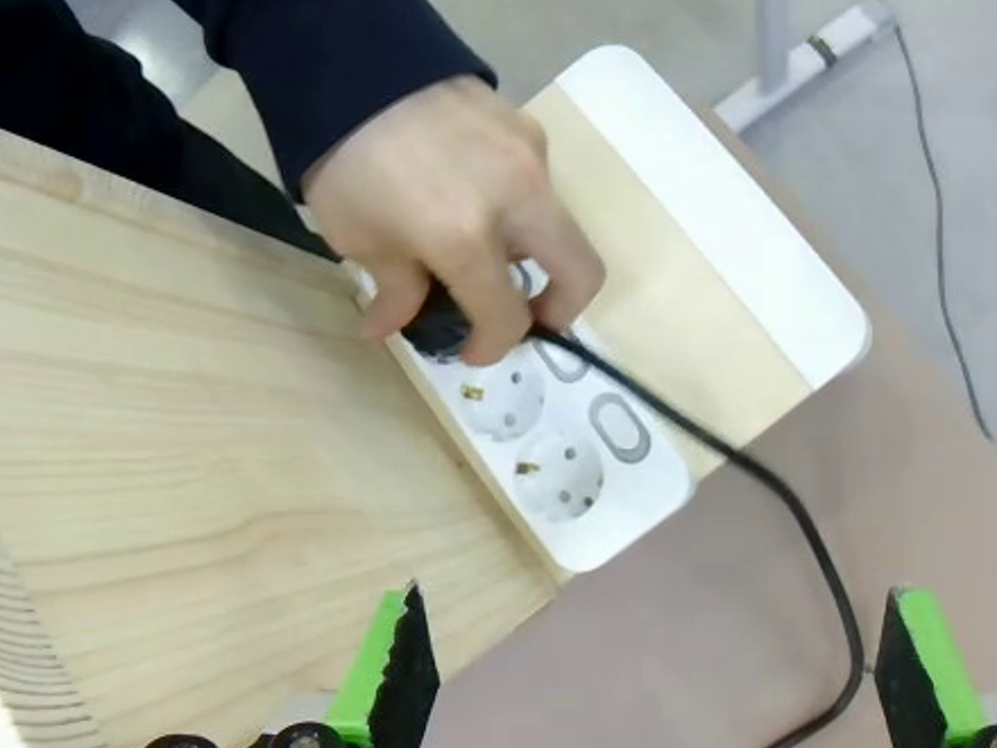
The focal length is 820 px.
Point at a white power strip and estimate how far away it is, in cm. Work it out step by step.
Position in the image: (581, 459)
Edge pixels: (483, 463), (600, 374)
Apparent span = √((600 − 483)² + (463 − 374)²) = 147 px
Physical span ≈ 6.3 cm
Distance from the camera = focal length × physical span / apparent span = 820 × 6.3 / 147 = 35.1 cm
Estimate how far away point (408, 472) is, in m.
0.318
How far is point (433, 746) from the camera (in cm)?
43.2
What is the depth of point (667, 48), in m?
1.380
